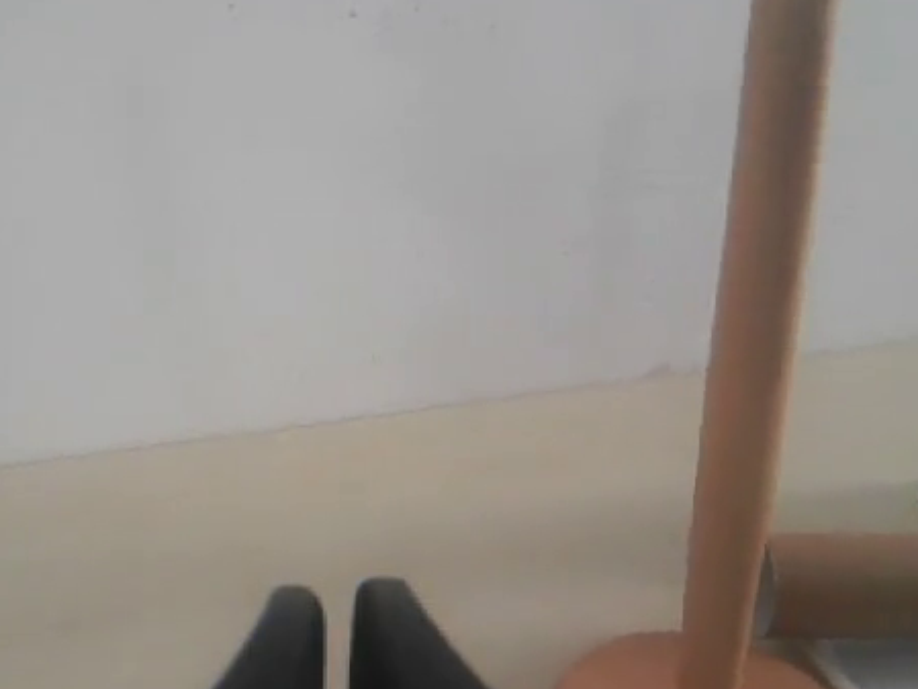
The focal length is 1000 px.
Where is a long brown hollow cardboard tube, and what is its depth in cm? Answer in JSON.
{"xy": [833, 585], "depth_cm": 45.7}
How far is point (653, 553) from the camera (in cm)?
56.8
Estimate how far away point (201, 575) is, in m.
0.573
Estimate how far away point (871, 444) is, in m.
0.657
